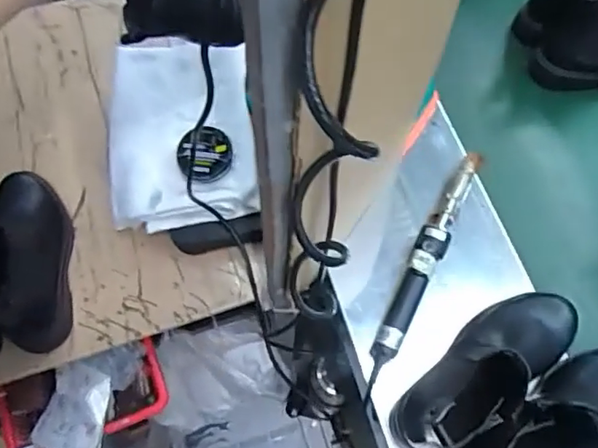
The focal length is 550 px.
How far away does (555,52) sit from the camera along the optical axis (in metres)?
0.84

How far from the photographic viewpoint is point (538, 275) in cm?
83.5

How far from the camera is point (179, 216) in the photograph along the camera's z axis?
0.70 meters

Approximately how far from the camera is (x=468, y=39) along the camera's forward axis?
0.89 m

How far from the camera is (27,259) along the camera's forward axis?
63.2 centimetres

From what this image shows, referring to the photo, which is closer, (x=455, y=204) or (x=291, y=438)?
(x=455, y=204)

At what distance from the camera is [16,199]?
0.69 meters

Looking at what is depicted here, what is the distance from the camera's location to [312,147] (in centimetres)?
36.1

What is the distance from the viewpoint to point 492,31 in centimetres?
86.3

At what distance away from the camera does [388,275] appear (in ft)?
2.49

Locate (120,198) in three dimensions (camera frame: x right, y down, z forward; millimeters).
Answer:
(-236, -33, 729)

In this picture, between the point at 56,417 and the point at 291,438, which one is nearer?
the point at 56,417

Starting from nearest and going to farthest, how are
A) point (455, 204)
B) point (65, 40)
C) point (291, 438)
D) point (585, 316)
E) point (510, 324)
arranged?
point (510, 324)
point (455, 204)
point (585, 316)
point (65, 40)
point (291, 438)

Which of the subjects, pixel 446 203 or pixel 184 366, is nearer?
pixel 446 203

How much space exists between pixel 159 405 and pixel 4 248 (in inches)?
11.46

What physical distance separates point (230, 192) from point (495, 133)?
0.52 meters

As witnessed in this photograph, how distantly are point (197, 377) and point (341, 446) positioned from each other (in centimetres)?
51.9

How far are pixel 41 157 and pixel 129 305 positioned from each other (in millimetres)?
280

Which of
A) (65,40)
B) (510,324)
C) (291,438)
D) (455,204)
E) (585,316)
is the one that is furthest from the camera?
(291,438)

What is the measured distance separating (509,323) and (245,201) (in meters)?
0.33

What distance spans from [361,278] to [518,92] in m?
0.42

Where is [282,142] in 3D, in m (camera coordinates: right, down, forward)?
(-0.011, -0.051, 0.344)

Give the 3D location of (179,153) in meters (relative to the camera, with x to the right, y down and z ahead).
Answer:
(-0.152, -0.089, 0.702)
